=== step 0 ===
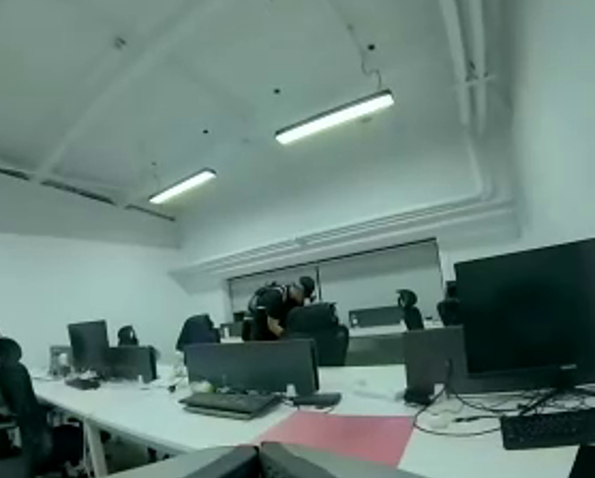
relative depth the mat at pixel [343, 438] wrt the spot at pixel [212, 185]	-14 feet
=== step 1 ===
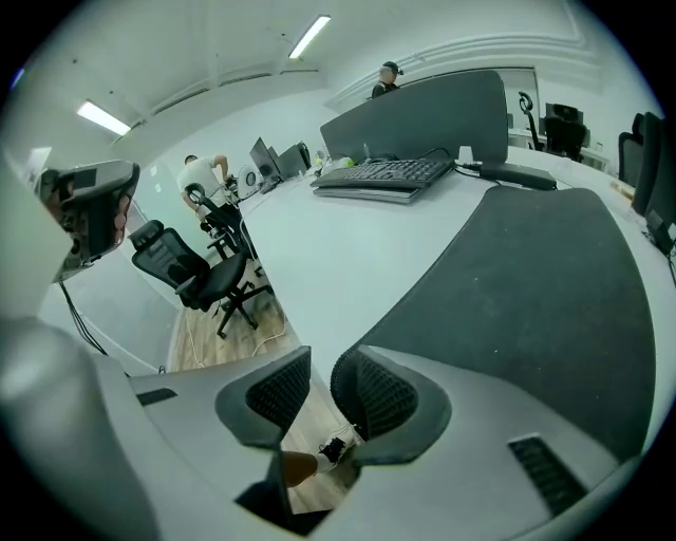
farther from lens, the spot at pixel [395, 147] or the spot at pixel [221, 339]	the spot at pixel [221, 339]
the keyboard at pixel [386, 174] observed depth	1 foot
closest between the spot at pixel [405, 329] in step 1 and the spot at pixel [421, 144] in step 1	the spot at pixel [405, 329] in step 1
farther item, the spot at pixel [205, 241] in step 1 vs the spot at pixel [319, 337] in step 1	the spot at pixel [205, 241] in step 1
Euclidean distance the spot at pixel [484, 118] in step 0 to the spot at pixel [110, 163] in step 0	15 feet
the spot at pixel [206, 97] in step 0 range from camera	11 feet
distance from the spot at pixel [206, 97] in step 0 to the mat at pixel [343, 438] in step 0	11 feet
